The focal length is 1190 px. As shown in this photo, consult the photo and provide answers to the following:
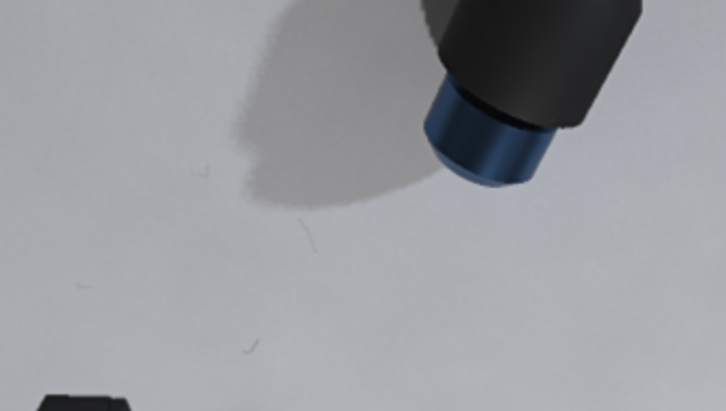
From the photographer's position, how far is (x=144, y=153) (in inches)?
7.62

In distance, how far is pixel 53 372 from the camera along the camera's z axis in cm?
21.7

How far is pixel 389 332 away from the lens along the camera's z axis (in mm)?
206

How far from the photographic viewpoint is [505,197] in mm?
191

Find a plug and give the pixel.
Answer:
[533, 40]

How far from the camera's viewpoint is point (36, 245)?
204mm

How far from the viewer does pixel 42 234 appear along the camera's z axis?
0.665 ft

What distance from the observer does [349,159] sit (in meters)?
0.190

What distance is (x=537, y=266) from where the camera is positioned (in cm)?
19.6
